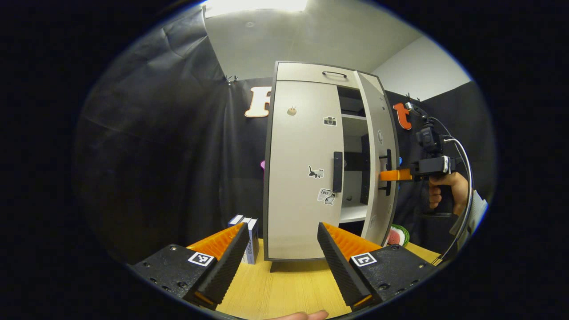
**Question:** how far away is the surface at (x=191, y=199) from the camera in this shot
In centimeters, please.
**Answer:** 61.6 cm

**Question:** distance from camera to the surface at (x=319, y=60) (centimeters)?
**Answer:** 173.8 cm

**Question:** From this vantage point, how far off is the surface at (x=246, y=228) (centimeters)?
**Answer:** 13.9 cm

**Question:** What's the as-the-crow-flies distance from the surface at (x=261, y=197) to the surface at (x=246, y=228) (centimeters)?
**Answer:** 77.9 cm

